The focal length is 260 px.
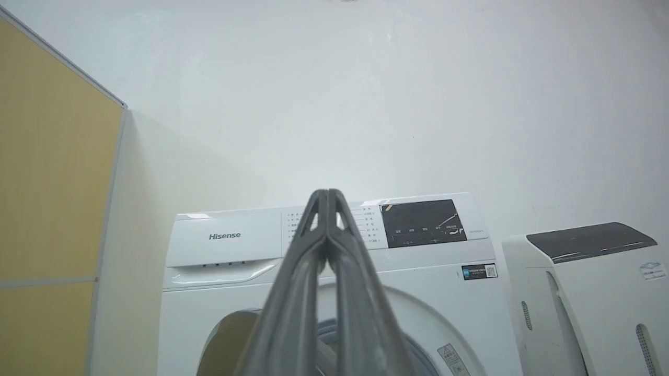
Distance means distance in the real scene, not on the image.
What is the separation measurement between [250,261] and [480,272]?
42.3 cm

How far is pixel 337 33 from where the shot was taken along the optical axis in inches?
39.59

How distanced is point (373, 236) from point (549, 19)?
1.355 m

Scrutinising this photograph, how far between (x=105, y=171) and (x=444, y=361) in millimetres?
1084

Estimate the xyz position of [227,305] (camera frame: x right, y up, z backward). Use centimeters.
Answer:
(-17.3, -20.8, -41.9)

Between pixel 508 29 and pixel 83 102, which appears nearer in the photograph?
pixel 83 102

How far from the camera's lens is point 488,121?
0.915 meters

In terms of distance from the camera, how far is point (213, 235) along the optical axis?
454 mm

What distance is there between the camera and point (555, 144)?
35.26 inches

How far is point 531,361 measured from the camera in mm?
703

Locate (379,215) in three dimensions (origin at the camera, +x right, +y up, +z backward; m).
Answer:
(0.094, -0.067, -0.493)

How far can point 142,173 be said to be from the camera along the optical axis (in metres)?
0.862

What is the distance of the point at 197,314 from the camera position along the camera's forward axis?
41.1cm

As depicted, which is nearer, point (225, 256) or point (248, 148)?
point (225, 256)

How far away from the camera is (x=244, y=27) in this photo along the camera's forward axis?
1019 millimetres

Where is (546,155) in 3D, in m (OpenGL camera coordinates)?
(0.780, 0.090, -0.885)

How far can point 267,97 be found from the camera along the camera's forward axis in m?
0.926

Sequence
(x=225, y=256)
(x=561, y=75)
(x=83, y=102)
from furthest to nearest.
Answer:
(x=561, y=75)
(x=83, y=102)
(x=225, y=256)

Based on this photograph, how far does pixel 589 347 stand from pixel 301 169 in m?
0.912

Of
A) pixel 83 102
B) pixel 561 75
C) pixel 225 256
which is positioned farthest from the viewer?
pixel 561 75

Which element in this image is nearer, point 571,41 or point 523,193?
point 523,193

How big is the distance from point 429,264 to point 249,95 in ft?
2.678

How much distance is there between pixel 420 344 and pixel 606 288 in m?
0.596
